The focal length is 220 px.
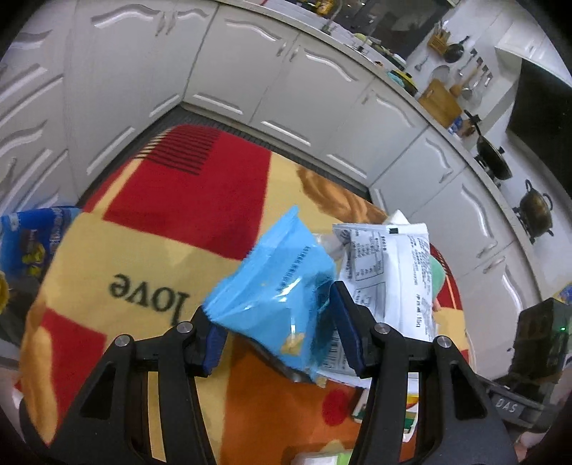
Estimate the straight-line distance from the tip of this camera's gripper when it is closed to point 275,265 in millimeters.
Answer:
32

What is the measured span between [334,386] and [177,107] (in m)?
1.475

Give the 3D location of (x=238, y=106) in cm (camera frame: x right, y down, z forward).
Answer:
(-26.2, -74.8, 112.5)

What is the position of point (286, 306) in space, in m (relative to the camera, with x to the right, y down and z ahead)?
(0.002, 0.033, 0.096)

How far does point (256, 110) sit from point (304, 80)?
33.6 centimetres

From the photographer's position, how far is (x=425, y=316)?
110 millimetres

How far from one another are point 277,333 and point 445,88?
181.6 cm

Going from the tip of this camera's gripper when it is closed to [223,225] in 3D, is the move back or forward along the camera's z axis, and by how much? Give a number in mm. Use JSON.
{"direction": "forward", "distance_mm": 52}

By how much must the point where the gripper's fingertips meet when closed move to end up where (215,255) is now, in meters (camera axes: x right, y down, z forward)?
(-0.052, -0.018, 0.034)

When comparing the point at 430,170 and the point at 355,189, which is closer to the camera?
the point at 430,170

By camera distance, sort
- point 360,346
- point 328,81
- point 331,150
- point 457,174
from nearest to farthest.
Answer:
1. point 360,346
2. point 457,174
3. point 328,81
4. point 331,150

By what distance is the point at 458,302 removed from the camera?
328 millimetres

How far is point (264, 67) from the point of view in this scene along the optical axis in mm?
928

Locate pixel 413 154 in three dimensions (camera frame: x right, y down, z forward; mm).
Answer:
(813, -492, 1138)

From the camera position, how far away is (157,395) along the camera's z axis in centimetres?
9.0

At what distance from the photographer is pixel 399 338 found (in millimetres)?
69

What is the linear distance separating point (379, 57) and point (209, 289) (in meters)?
1.845

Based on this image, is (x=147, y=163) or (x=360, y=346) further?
(x=147, y=163)

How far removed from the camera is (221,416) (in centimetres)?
9.9

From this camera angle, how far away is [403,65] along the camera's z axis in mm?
1172

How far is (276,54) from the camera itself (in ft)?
2.836

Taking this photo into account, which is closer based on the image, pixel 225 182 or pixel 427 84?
pixel 225 182

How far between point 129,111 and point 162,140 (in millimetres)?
702

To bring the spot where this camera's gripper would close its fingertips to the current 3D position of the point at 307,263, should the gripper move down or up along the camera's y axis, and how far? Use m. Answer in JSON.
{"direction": "up", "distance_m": 0.019}

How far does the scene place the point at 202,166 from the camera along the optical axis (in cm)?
20.9

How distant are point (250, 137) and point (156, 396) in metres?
1.349

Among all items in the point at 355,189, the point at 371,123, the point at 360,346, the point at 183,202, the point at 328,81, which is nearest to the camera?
the point at 360,346
